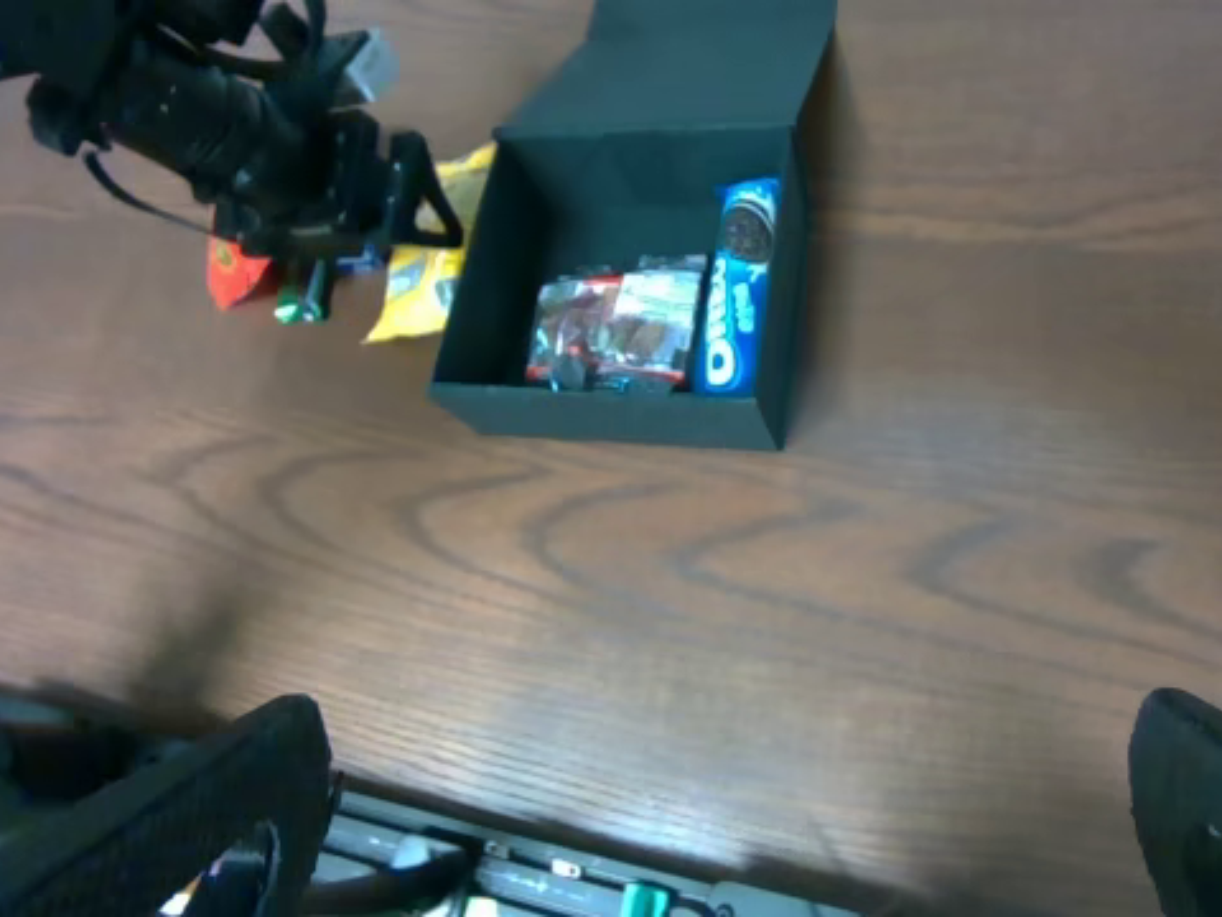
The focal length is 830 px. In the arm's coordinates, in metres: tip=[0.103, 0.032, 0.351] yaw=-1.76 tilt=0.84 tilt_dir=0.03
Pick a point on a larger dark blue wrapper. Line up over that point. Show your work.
Larger dark blue wrapper: at (734, 314)
Where the gripper would land: (883, 781)
Gap right in the picture ≈ -0.068 m
Gap up in the picture ≈ 0.257 m
Picture right, in the arm's axes = (cos(yaw), sin(yaw)) = (cos(-1.76), sin(-1.76)) = (-0.188, -0.982)
Picture up, in the arm's axes = (-sin(yaw), cos(yaw)) = (0.982, -0.188)
Move = gap right * picture right + gap up * picture up = -0.068 * (-0.188, -0.982) + 0.257 * (0.982, -0.188) = (0.265, 0.018) m
Goal = tip + move = (0.103, 0.032) + (0.265, 0.018) = (0.368, 0.050) m
Distance to move = sqrt(0.265^2 + 0.018^2) = 0.266 m
Lined up to begin with (within 0.02 m)? 0.266 >= 0.02, so no
